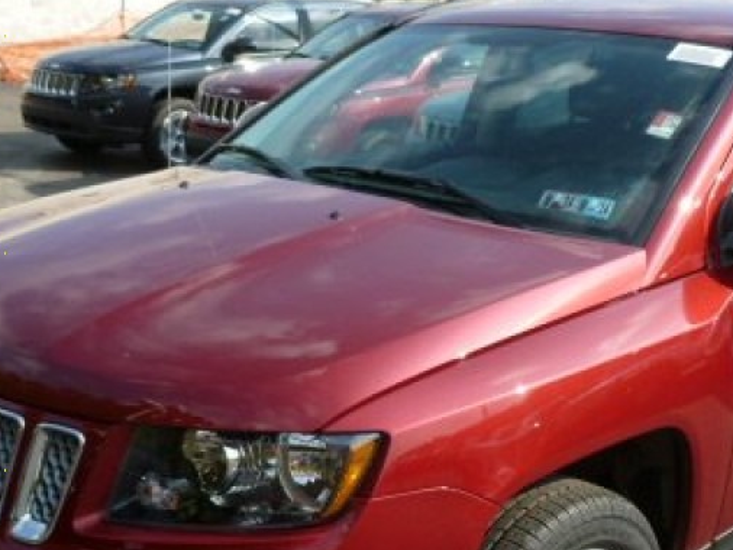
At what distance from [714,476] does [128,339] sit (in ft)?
4.83

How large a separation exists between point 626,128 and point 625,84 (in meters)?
0.19

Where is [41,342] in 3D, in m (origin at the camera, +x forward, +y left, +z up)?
(2.52, 0.64, -0.13)

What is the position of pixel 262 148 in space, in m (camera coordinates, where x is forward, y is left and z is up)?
(3.91, 0.32, 0.39)

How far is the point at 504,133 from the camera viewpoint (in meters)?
3.46

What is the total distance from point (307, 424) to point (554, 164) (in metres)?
1.30

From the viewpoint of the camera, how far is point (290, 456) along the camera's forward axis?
2.29 m

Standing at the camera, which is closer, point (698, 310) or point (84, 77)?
point (698, 310)

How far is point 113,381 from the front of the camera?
237 cm

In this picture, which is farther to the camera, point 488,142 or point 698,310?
point 488,142

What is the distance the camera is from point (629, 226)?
2.99 meters

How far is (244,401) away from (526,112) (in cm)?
153

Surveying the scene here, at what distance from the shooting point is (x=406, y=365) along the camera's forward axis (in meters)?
2.39

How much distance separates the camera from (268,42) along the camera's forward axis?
505 inches

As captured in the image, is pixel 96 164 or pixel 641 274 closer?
pixel 641 274

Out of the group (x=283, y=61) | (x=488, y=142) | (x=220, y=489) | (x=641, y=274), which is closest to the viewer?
(x=220, y=489)

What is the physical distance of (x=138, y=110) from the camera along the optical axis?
39.1 feet

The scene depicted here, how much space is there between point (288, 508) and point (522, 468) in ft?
1.63

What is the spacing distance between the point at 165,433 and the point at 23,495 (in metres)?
0.31

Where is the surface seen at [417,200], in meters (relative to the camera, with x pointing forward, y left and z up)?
(3.26, -0.13, 0.19)

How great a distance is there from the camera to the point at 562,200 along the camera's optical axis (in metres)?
3.15

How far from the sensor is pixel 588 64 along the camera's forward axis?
3.54 metres

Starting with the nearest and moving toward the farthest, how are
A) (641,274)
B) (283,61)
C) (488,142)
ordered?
(641,274), (488,142), (283,61)
